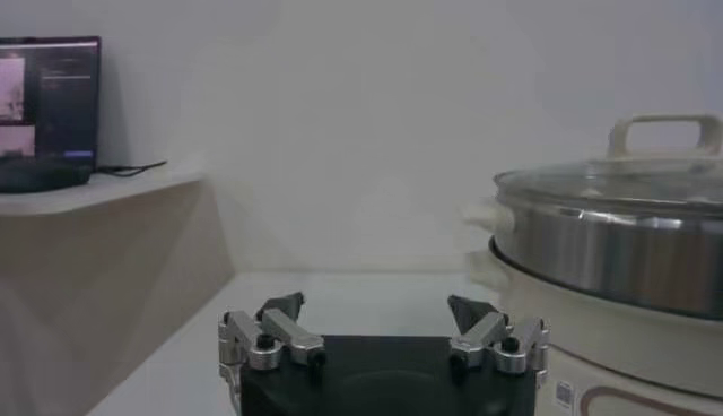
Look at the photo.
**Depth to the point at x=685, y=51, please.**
About 60.0 cm.

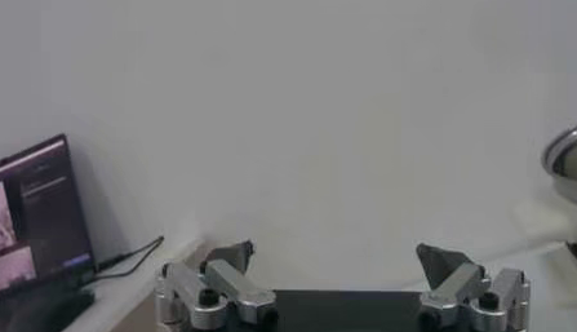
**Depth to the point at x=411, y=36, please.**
About 62.6 cm.

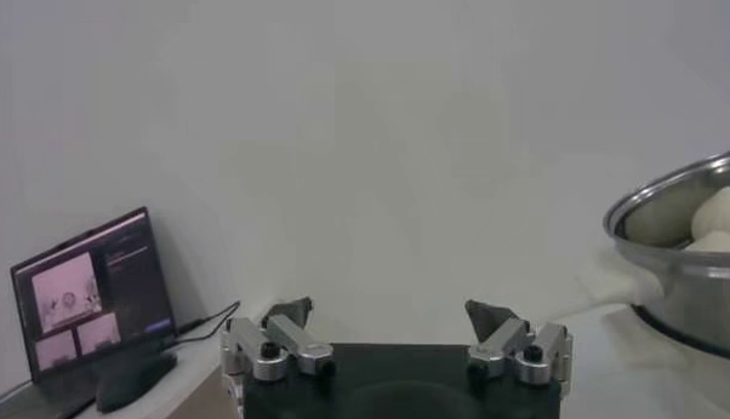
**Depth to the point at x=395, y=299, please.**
About 70.4 cm.

